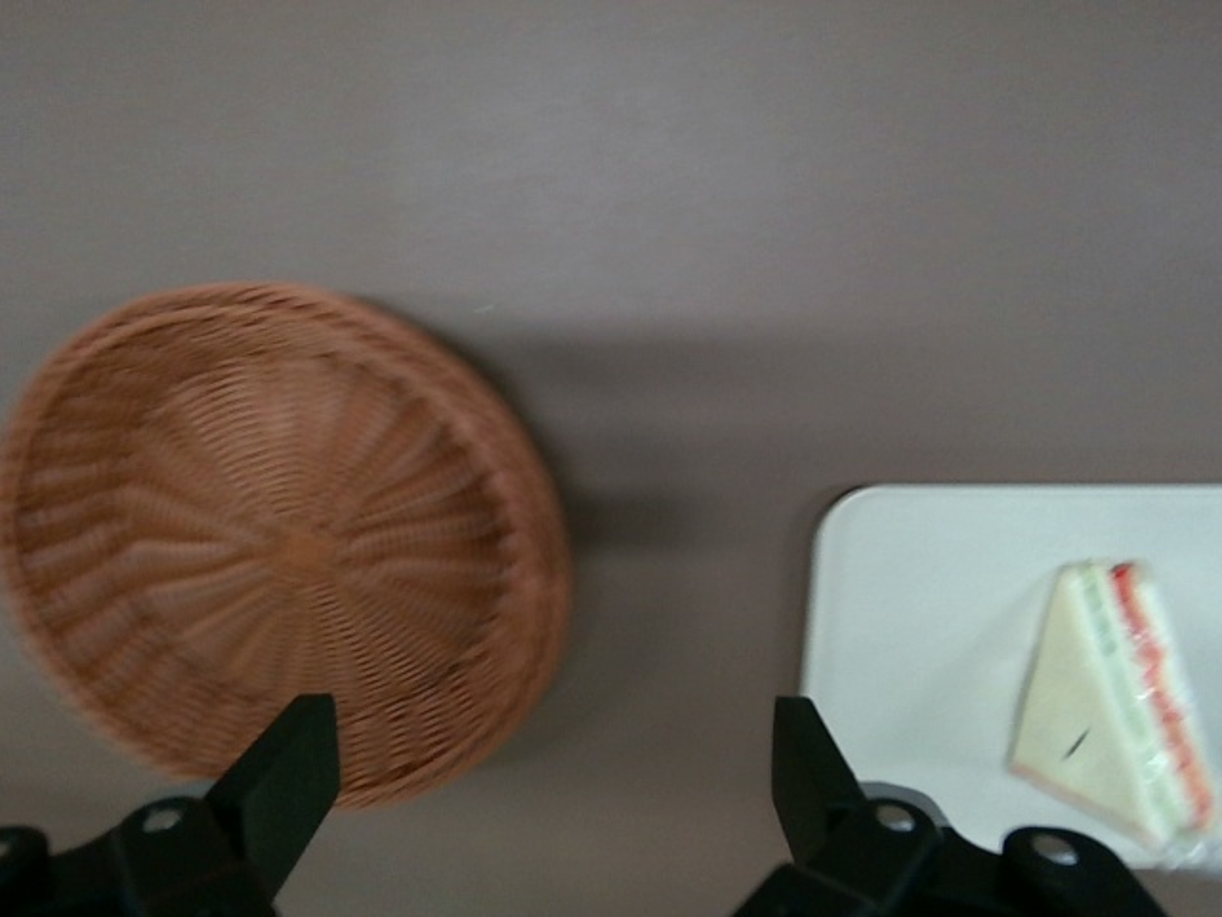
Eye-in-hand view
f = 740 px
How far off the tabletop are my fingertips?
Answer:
About 25.6 centimeters.
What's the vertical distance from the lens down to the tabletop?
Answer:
About 39.8 centimeters.
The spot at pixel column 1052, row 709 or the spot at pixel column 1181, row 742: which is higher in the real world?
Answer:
The spot at pixel column 1181, row 742.
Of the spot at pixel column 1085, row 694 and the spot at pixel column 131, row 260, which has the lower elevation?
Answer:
The spot at pixel column 131, row 260.
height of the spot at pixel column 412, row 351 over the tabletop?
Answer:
About 5.0 centimeters.
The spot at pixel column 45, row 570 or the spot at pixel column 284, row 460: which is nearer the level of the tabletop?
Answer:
The spot at pixel column 284, row 460.
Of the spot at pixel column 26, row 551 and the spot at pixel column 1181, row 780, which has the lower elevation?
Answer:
The spot at pixel column 26, row 551.
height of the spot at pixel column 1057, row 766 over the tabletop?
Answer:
About 3.6 centimeters.
